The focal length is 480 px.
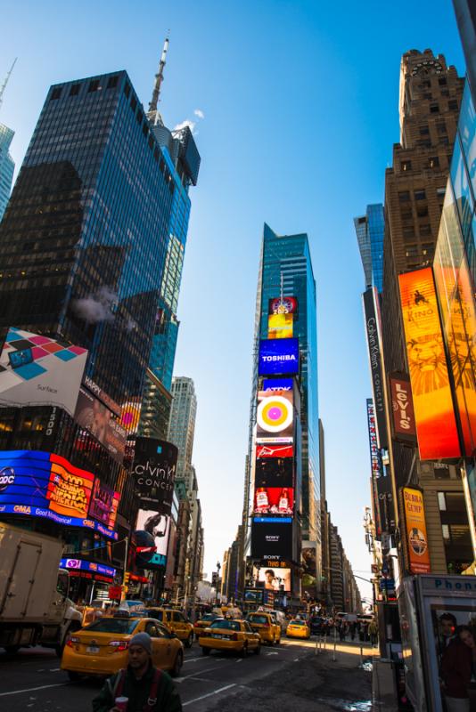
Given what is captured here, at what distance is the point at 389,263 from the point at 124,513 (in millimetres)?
55293

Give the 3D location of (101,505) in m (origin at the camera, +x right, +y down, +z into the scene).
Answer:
(-17.35, 18.93, 61.03)

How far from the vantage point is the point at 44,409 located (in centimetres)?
5703

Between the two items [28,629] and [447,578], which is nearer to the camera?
[447,578]

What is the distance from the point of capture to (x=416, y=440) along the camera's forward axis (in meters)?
31.4

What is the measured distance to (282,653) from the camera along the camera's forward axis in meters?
24.2

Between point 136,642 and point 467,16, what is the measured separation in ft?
48.9

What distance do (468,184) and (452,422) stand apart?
14.2m

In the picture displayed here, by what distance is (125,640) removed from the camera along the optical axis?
10.7 metres

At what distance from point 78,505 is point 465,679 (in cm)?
5425

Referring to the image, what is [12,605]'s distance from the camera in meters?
13.9

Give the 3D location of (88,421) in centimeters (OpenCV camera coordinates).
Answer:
(-2027, 890, 6538)

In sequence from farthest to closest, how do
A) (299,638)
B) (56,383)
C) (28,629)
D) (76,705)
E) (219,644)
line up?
(56,383) > (299,638) > (219,644) > (28,629) > (76,705)

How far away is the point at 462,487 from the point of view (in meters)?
34.5

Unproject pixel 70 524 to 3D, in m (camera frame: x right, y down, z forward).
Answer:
(-17.97, 18.16, 51.75)

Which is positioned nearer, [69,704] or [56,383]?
[69,704]

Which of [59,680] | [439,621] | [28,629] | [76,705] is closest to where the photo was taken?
[439,621]

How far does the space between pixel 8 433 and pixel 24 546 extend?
46488 mm

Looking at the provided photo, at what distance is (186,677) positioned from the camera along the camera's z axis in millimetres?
13188

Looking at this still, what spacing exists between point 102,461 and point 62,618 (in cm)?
5377

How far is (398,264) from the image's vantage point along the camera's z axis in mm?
49281

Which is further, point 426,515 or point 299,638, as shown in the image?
point 299,638

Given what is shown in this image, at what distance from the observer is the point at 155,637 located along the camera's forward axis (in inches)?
480
